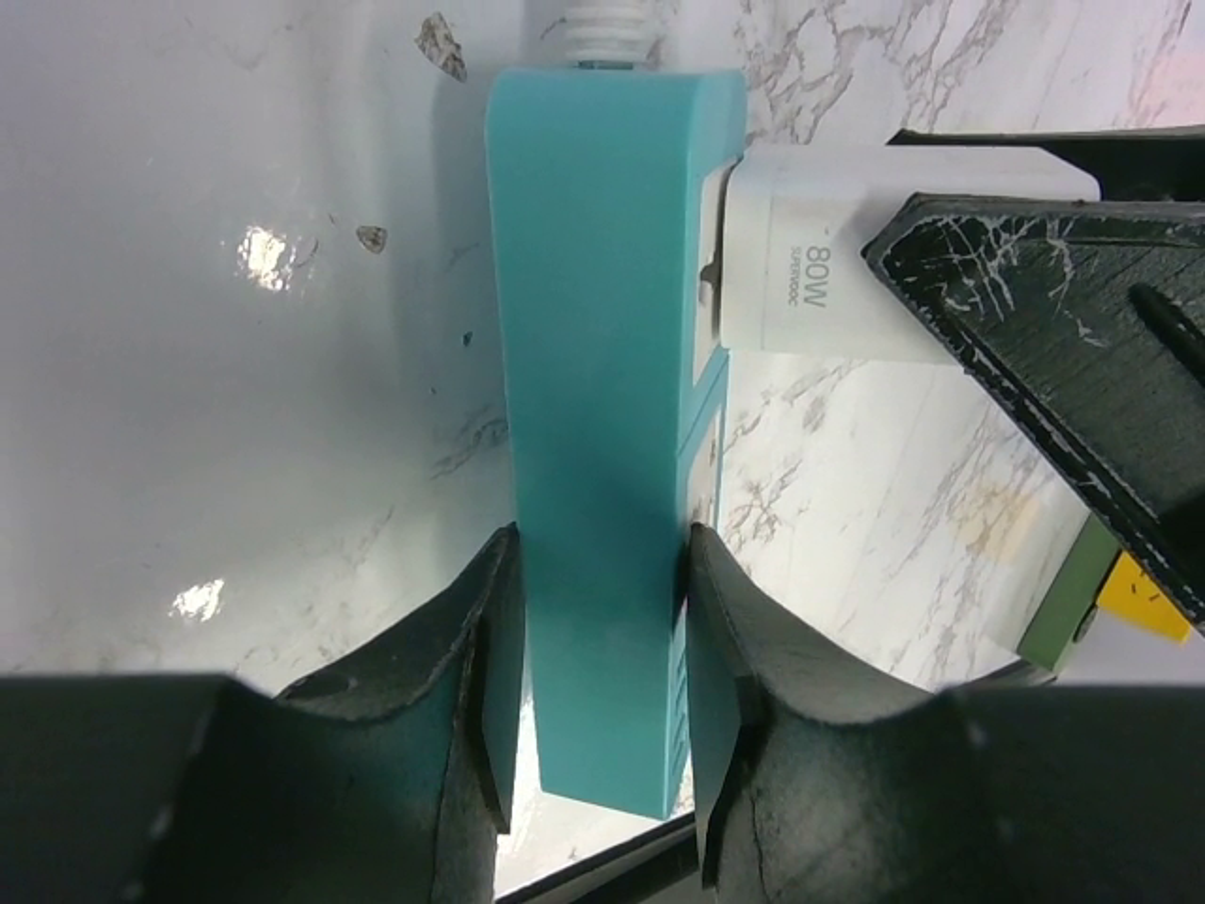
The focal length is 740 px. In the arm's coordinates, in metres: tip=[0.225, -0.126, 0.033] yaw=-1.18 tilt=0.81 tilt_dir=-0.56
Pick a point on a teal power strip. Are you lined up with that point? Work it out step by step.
Teal power strip: at (609, 159)
Spot straight below the gripper: (604, 547)
Offset right in the picture ≈ -0.009 m
Offset up in the picture ≈ 0.074 m
Picture right, in the arm's axes = (cos(yaw), sin(yaw)) = (cos(-1.18), sin(-1.18)) = (0.381, -0.925)
Picture up, in the arm's axes = (-sin(yaw), cos(yaw)) = (0.925, 0.381)
Move = offset right * picture right + offset up * picture up = -0.009 * (0.381, -0.925) + 0.074 * (0.925, 0.381) = (0.065, 0.037) m
Goal = tip + move = (0.225, -0.126) + (0.065, 0.037) = (0.290, -0.089) m
Length of the move = sqrt(0.065^2 + 0.037^2) = 0.075 m
Lined up (within 0.02 m)? 0.075 >= 0.02, so no
